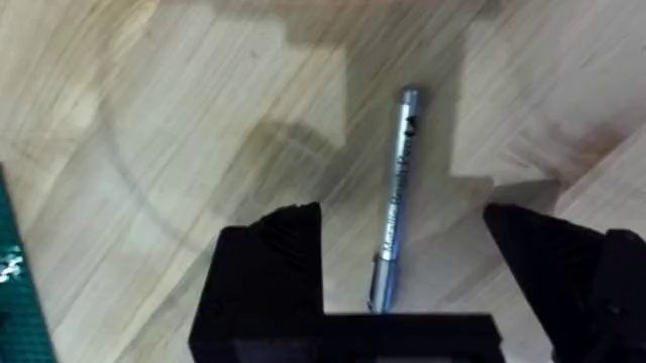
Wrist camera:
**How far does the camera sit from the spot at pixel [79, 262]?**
234 mm.

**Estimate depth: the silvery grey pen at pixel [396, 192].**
203 mm.

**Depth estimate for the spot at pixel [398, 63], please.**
184 mm.

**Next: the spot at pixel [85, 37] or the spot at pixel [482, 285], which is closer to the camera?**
The spot at pixel [85, 37].

